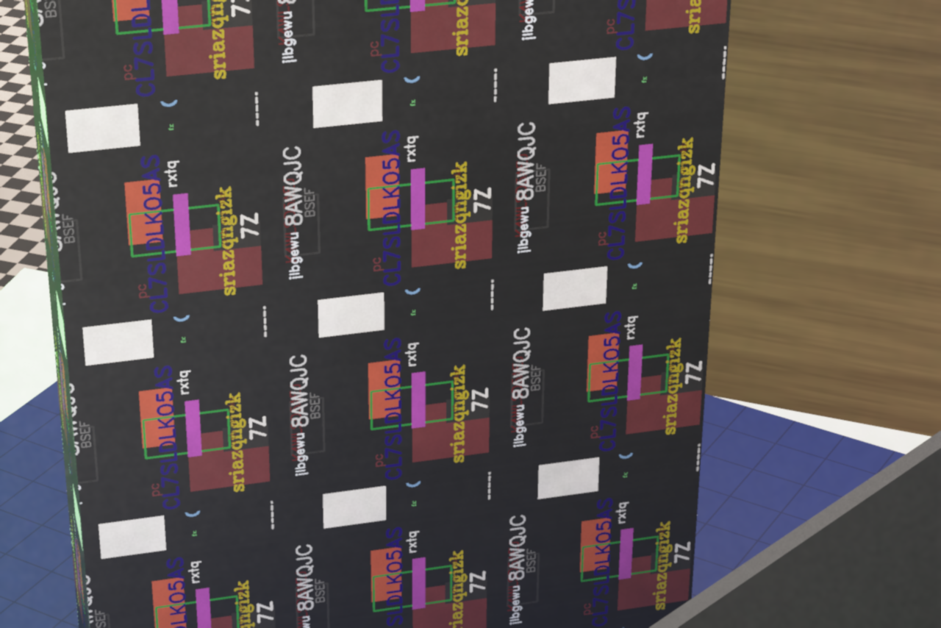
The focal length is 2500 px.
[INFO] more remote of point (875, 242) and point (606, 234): point (875, 242)
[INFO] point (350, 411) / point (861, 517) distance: 176 millimeters
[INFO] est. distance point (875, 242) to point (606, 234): 531 millimeters
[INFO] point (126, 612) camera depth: 784 millimeters
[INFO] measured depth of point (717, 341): 1323 millimeters
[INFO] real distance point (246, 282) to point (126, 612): 121 millimeters
